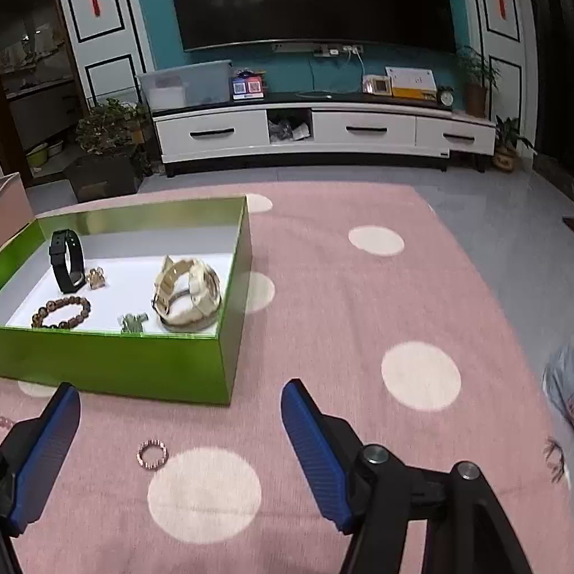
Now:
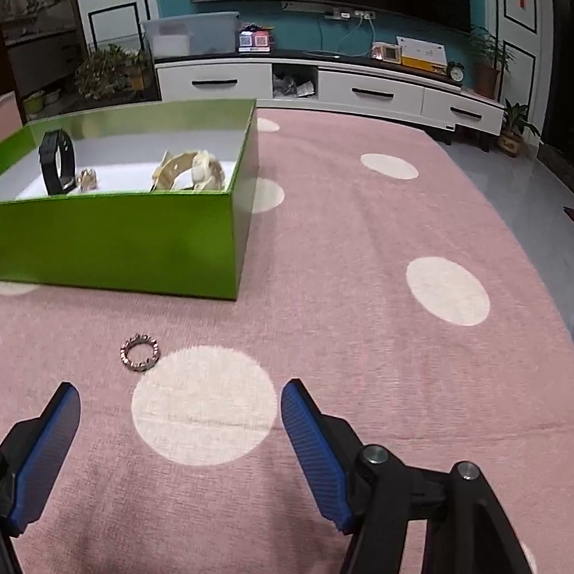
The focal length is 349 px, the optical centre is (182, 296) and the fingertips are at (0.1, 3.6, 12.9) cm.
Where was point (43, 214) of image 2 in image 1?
[64, 340]
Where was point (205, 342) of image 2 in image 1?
[204, 444]
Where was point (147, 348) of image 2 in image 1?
[157, 450]
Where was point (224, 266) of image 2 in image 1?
[218, 379]
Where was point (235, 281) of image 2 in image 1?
[228, 389]
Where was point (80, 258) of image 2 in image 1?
[97, 373]
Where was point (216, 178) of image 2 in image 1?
[211, 287]
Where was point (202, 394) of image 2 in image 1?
[202, 488]
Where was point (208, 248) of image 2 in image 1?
[204, 366]
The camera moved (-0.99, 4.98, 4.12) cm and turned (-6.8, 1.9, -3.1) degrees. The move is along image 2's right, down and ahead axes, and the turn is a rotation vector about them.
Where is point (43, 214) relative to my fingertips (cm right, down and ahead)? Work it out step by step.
In image 1: (64, 340)
Lens distortion: too large to triangulate
Estimated depth ≈ 19.7 cm
Right of the camera ≈ -8.5 cm
Down from the camera ≈ -5.0 cm
From the fingertips = (right, down, depth) - fingertips = (-8.5, -5.0, 19.7) - (0.1, 3.6, 12.9) = (-8.6, -8.6, 6.8) cm
Would closing now pinch that exact spot? no
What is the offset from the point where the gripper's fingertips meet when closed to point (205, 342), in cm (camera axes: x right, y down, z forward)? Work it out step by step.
In image 1: (204, 444)
Lens distortion: too large to triangulate
Estimated depth ≈ 19.5 cm
Right of the camera = (x - centre x) · depth / focal length = (205 - 182) · 19.5 / 349 = 1.3 cm
Down from the camera = (y - centre y) · depth / focal length = (342 - 296) · 19.5 / 349 = 2.6 cm
From the fingertips = (right, down, depth) - fingertips = (1.3, 2.6, 19.5) - (0.1, 3.6, 12.9) = (1.2, -1.0, 6.6) cm
Would closing now pinch that exact spot? no
